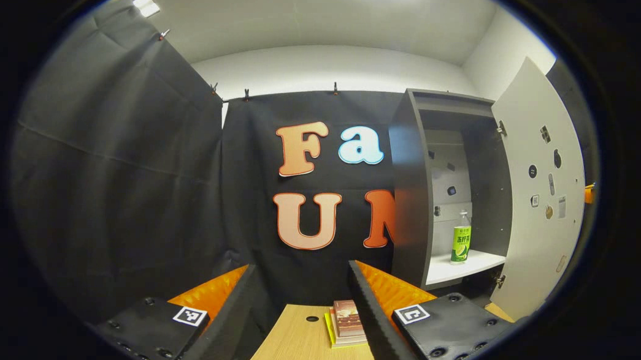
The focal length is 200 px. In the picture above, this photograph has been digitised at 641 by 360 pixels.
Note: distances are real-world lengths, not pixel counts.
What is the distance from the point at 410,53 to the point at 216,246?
2921mm

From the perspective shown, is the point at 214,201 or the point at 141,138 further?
the point at 214,201

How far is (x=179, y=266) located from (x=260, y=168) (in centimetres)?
68.1

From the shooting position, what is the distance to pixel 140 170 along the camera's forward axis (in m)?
0.43

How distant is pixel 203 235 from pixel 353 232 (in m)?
0.69

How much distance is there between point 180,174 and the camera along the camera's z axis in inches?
25.15

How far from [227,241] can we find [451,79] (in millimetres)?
2839

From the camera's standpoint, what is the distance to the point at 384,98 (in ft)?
3.54

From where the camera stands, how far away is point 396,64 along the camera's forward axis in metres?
1.75

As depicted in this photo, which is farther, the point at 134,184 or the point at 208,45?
the point at 208,45

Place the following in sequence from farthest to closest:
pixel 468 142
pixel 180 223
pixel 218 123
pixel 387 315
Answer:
pixel 218 123
pixel 468 142
pixel 180 223
pixel 387 315

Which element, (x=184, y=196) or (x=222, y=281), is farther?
(x=184, y=196)

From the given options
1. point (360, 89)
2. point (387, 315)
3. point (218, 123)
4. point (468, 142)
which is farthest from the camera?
point (360, 89)

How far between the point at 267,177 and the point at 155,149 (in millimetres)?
576

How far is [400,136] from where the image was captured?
676mm

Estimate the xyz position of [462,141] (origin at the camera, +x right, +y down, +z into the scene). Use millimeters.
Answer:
(706, -210, 767)

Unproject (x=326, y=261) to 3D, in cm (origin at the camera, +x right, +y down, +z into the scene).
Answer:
(3.4, 45.1, 87.8)

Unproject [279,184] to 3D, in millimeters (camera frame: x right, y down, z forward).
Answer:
(-205, 27, 965)

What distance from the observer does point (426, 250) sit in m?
0.44

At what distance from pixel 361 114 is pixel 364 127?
3.89 inches

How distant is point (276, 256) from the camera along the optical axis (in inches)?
36.19

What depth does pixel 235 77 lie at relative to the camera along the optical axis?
1.74 meters

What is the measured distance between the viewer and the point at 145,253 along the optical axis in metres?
0.39
